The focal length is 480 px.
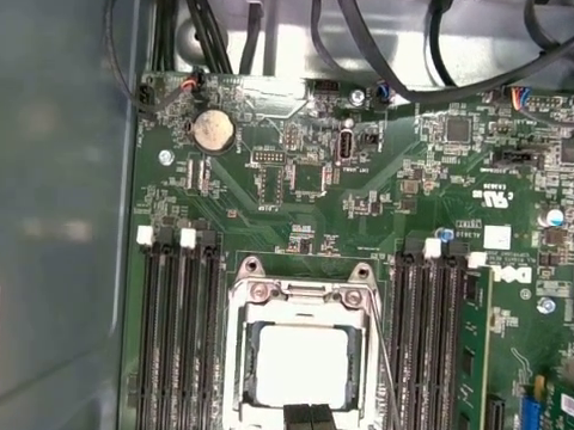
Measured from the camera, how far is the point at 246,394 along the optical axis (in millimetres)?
230

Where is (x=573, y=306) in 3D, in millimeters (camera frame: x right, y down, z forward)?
(144, 46, 236)

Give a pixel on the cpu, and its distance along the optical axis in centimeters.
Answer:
(301,364), 22.7 centimeters

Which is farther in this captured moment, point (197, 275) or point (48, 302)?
point (197, 275)

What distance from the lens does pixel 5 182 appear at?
5.28 inches

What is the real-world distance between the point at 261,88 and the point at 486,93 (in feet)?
0.372

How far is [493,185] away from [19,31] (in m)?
0.212

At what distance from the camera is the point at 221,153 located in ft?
0.787

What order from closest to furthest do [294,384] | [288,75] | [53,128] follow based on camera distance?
[53,128] → [294,384] → [288,75]

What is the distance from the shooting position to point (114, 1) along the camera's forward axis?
0.204m

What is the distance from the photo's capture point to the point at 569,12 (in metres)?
0.259

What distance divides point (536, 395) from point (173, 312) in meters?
0.182

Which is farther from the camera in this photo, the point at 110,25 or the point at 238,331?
the point at 238,331

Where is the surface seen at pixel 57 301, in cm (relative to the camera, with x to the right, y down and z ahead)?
(-8.4, 3.2, 17.2)

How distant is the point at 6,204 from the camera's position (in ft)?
0.446

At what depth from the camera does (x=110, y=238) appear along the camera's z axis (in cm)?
22.1

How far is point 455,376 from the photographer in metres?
0.231

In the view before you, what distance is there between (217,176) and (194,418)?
4.79 inches
